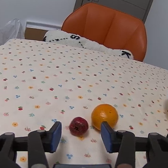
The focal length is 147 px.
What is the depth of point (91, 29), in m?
0.780
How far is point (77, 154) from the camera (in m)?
0.166
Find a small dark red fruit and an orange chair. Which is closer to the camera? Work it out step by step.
Small dark red fruit: pixel (78, 129), depth ≈ 18.3 cm
Orange chair: pixel (106, 27), depth ≈ 77.7 cm
Comparison: 18.3 < 77.7
Closer to the camera: small dark red fruit
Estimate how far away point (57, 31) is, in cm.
72.9
